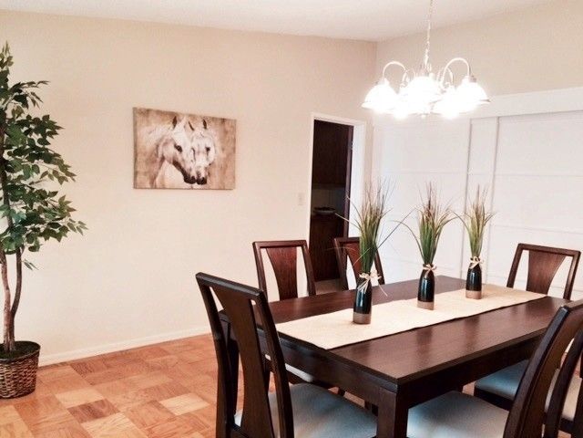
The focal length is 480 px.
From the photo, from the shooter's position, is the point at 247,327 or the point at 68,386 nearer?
the point at 247,327

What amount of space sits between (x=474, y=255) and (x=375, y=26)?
2511 mm

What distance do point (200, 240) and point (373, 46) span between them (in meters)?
2.75

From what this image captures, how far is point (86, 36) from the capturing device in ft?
10.4

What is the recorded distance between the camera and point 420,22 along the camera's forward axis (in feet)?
13.7

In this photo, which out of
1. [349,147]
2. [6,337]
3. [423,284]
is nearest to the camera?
[423,284]

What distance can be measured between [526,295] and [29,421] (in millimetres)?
2675

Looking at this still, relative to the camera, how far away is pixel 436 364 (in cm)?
151

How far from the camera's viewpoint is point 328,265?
6.14 metres

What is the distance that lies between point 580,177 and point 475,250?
5.75ft

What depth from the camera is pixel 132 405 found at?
2664 mm

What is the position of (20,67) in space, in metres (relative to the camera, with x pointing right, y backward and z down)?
(-1.66, -2.94, -0.92)

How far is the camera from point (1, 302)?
297 cm

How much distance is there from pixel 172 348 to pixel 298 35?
9.29ft

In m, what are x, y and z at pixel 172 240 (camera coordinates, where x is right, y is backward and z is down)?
(-0.92, -3.72, 0.17)

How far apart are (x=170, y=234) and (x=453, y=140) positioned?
2.68 meters

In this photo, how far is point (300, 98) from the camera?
4395mm

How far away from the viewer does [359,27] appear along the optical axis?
420 centimetres

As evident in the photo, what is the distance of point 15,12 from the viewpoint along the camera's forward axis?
2.88 metres

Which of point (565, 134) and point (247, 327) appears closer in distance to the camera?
point (247, 327)

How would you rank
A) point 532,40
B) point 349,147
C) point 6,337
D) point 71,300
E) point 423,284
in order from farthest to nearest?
point 349,147 → point 532,40 → point 71,300 → point 6,337 → point 423,284

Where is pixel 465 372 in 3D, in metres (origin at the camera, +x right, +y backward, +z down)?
(0.58, -1.60, 0.51)

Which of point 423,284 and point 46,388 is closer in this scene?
point 423,284
